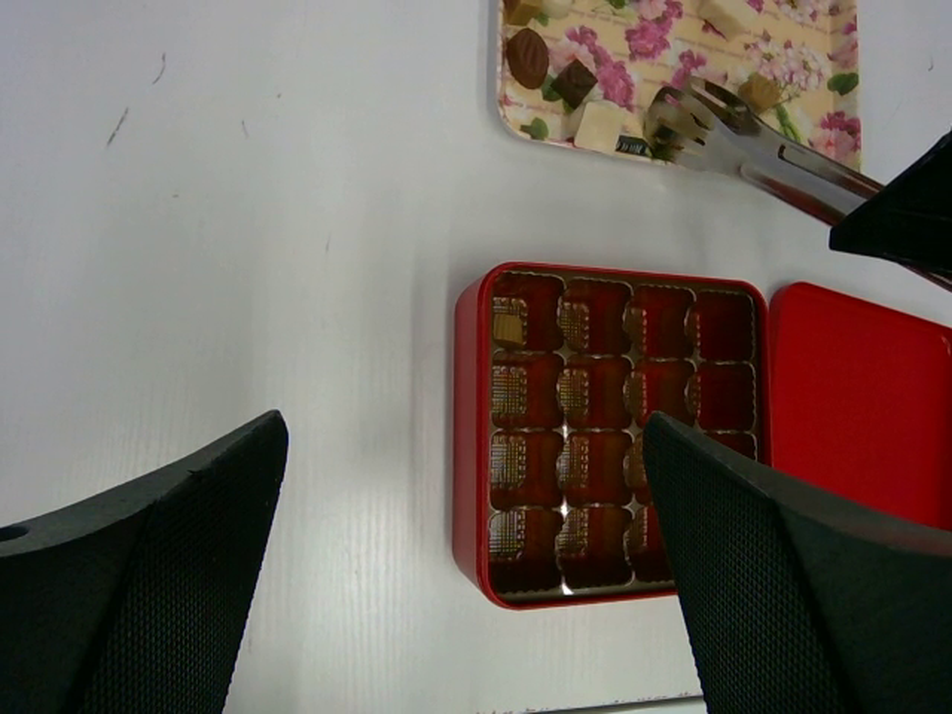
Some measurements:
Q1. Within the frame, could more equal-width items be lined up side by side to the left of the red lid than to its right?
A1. yes

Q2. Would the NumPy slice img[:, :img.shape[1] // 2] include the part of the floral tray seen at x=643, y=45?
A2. no

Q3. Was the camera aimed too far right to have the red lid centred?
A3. no

